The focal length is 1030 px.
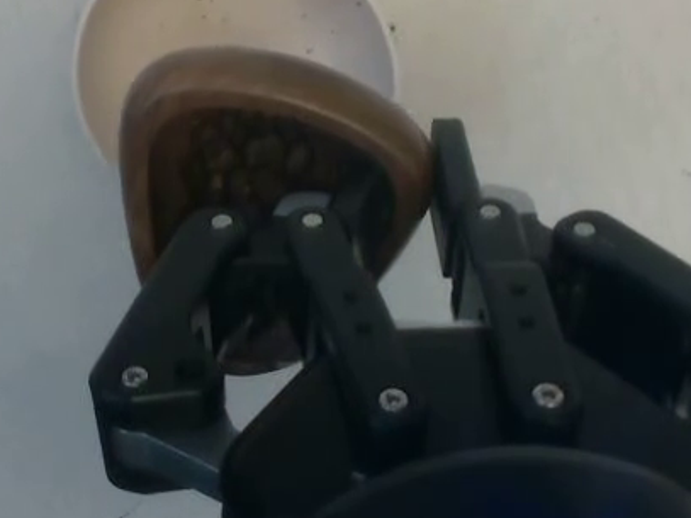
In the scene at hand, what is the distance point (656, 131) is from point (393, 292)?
0.13 metres

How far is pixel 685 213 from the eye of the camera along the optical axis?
1.507 ft

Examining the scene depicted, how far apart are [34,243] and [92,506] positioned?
6.93 inches

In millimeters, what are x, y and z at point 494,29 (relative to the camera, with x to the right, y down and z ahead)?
(58, -90, 419)

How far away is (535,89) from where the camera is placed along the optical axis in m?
0.43

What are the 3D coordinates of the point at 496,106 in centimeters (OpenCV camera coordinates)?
(6.2, -6.3, 43.6)

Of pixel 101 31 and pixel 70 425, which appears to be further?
pixel 70 425

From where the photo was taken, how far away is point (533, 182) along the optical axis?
45.4cm

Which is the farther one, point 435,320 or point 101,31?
point 435,320

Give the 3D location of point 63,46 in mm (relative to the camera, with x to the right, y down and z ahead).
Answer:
(-117, -88, 427)

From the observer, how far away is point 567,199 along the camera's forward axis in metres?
0.46

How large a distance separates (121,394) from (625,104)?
1.082 feet

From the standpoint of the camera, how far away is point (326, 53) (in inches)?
16.52

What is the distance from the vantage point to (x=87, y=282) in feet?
1.61

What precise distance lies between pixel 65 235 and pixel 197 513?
189 millimetres

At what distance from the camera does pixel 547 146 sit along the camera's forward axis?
1.460 ft

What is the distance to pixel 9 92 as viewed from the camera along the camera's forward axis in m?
0.44

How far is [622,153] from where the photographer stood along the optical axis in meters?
0.45

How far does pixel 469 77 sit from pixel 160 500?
0.966 ft

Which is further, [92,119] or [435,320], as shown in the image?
[435,320]

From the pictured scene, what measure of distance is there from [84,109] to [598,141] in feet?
0.69
